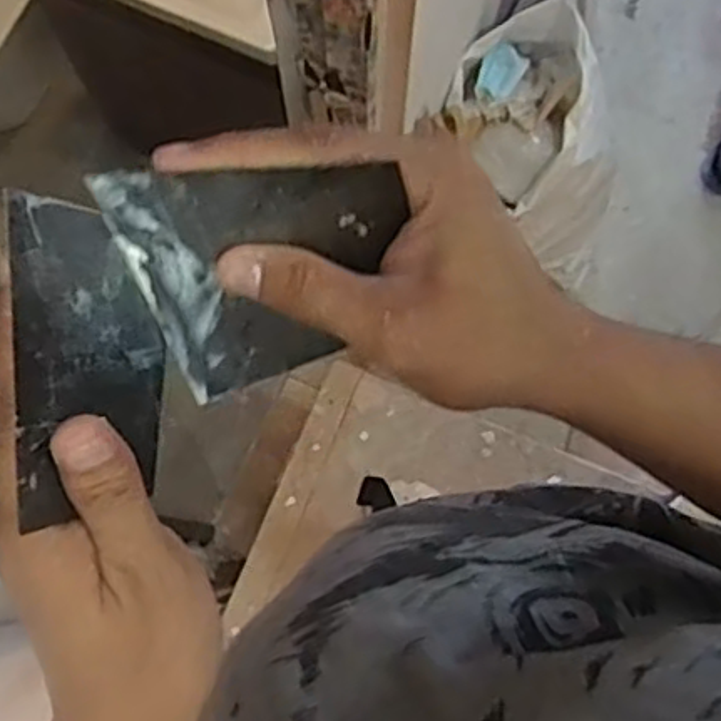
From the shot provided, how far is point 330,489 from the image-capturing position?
5.047ft

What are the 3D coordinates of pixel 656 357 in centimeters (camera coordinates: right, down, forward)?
(11.4, -0.1, 36.0)

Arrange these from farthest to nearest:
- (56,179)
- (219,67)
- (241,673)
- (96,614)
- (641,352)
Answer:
(56,179)
(219,67)
(241,673)
(641,352)
(96,614)

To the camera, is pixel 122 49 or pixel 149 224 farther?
pixel 122 49

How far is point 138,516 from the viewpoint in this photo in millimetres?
297

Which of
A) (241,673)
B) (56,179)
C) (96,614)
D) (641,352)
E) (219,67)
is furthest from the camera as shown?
(56,179)

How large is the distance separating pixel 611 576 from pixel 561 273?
1.682 m

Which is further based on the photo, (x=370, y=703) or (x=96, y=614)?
(x=370, y=703)

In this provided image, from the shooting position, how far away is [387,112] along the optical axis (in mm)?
1285

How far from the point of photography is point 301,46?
1198mm

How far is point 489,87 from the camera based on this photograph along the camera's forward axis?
5.521ft

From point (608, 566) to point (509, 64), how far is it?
1.411 meters

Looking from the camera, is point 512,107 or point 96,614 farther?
point 512,107

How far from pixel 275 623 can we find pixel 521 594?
0.400 feet

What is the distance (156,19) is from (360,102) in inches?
27.68

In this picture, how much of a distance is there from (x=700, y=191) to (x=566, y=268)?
1.591 feet

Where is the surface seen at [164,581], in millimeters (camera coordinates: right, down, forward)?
(-63, 71, 304)

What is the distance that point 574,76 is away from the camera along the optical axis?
1613 mm

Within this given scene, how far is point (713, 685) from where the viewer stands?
289 mm

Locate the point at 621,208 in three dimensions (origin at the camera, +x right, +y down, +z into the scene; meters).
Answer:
(0.626, -0.366, 2.240)

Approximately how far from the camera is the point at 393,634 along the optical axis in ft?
1.297

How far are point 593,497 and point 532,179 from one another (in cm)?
118.0

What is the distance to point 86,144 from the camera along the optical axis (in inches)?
89.84
